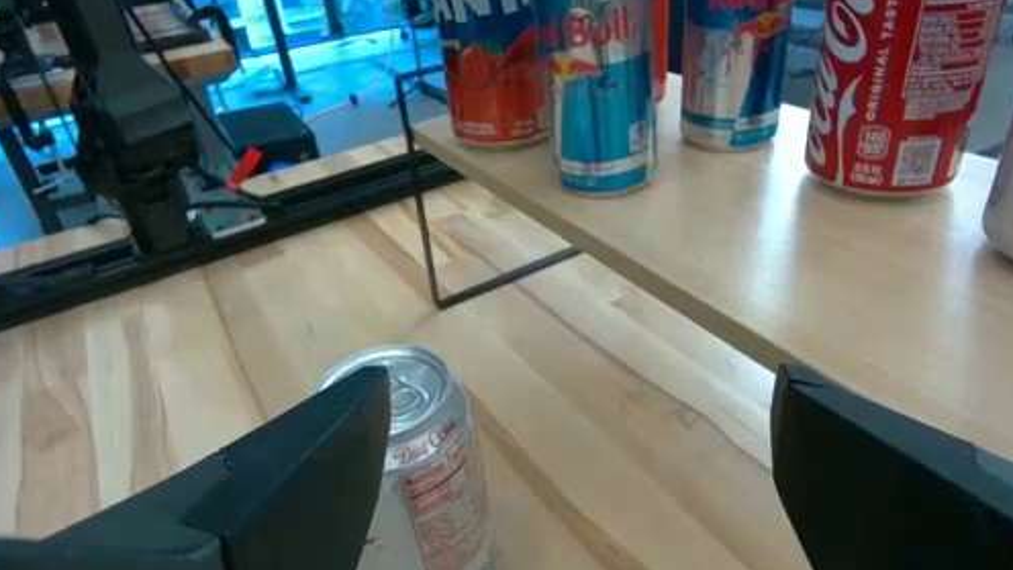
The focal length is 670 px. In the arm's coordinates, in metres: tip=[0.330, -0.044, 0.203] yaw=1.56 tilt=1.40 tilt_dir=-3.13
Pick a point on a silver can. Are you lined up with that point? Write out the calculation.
Silver can: pixel (411, 487)
Spot straight below the gripper: below the picture
Error right in the picture ≈ -0.065 m
Error up in the picture ≈ 0.089 m
Picture right, in the arm's axes = (cos(yaw), sin(yaw)) = (cos(1.56), sin(1.56)) = (0.011, 1.000)
Picture up, in the arm's axes = (-sin(yaw), cos(yaw)) = (-1.000, 0.011)
Move = error right * picture right + error up * picture up = -0.065 * (0.011, 1.000) + 0.089 * (-1.000, 0.011) = (-0.090, -0.064) m
Goal = tip + move = (0.330, -0.044) + (-0.090, -0.064) = (0.240, -0.108) m
Distance to move = sqrt((-0.090)^2 + (-0.064)^2) = 0.110 m
Lined up (within 0.02 m)? 0.110 >= 0.02, so no
